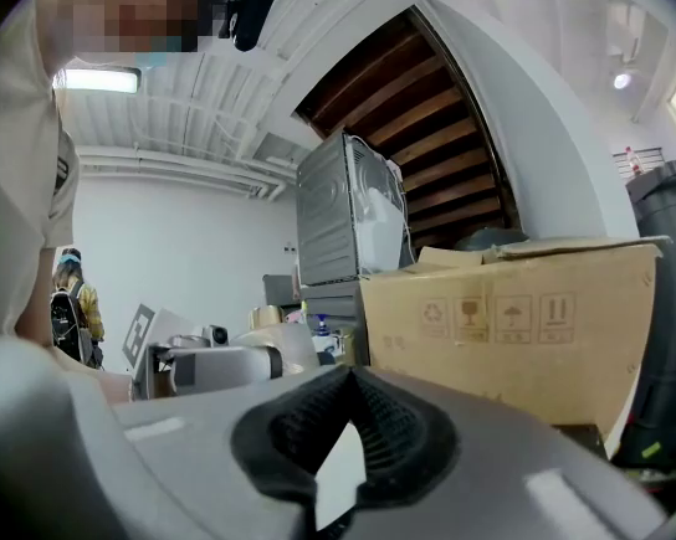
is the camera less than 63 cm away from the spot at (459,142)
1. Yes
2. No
2. No
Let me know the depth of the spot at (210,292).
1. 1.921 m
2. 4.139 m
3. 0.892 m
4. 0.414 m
1. 1.921 m
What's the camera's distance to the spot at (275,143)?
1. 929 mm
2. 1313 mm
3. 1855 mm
3. 1855 mm
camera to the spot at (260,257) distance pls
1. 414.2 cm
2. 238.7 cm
2. 238.7 cm
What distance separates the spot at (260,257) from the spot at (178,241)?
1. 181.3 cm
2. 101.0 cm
2. 101.0 cm
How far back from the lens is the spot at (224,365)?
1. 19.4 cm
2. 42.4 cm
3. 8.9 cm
3. 8.9 cm
